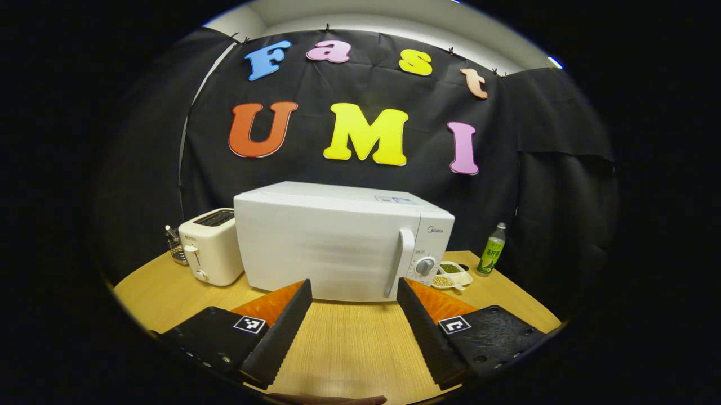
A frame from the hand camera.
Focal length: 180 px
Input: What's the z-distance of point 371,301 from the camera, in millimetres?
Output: About 352 mm from the camera.
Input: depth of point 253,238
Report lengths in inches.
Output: Estimated at 10.8 in.
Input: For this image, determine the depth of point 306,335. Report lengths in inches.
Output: About 8.3 in.
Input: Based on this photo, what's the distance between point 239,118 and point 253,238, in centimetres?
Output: Close to 63.9 cm.
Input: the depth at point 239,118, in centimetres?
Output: Roughly 55.5 cm from the viewpoint.
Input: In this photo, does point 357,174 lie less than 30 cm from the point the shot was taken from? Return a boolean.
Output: False
